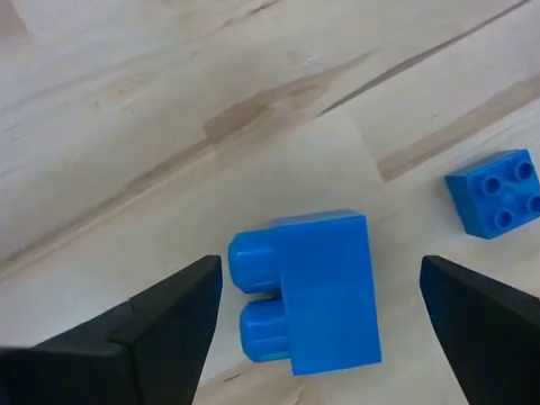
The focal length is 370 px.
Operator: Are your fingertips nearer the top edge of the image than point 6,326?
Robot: Yes.
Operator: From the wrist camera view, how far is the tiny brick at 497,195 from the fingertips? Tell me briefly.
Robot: Something like 9.7 cm.
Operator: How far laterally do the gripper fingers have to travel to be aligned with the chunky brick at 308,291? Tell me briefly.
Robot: Close to 0.3 cm to the left.
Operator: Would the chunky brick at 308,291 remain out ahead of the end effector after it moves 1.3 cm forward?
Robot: yes
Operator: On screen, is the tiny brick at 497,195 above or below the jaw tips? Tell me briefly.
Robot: The tiny brick at 497,195 appears above the jaw tips in the photo.
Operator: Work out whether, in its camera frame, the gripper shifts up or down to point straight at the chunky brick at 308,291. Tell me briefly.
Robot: Should be down.
